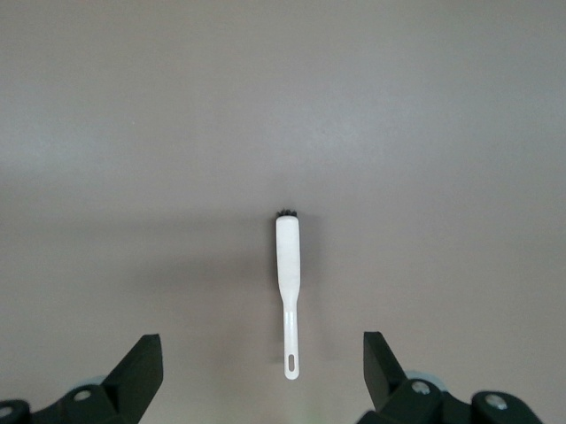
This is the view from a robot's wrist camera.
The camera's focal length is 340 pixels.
Operator: How much distance separates the camera from the point at (333, 137)?
Robot: 23.6 inches
Operator: Give me the direct distance from the beige hand brush at (288, 265) to the point at (186, 217).
Robot: 8.1 inches
Operator: Depth reading at the point at (383, 139)?
Robot: 23.5 inches
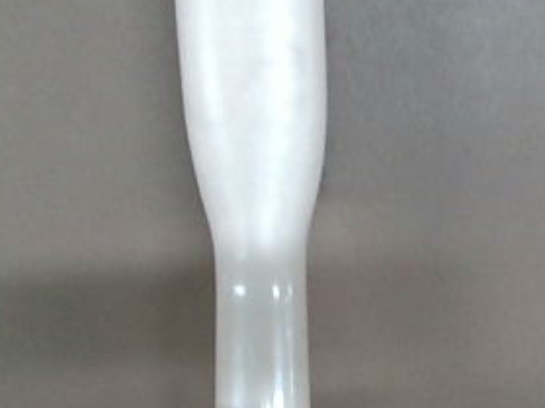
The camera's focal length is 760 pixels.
Operator: How much distance separates the camera from the brush handle at (249, 104)?
Robot: 7.5 inches
Operator: Give me the direct distance from the point at (440, 133) to the brush handle at (249, 104).
Robot: 2.8 inches
Operator: Depth reading at the point at (448, 385)?
Robot: 9.5 inches
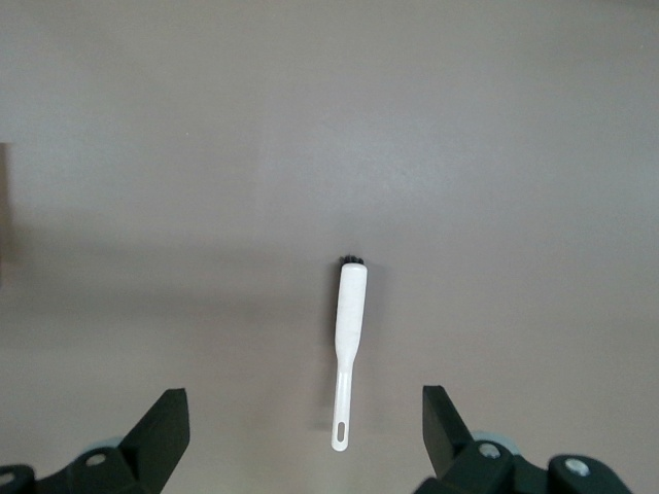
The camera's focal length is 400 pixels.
Operator: How much distance separates the camera from the brush at (348, 334)?
Robot: 23.4 inches
Operator: Give me the direct distance from the brush at (348, 334) to the point at (526, 365).
Robot: 12.5 inches
Operator: Depth reading at the point at (526, 365)?
Robot: 26.2 inches
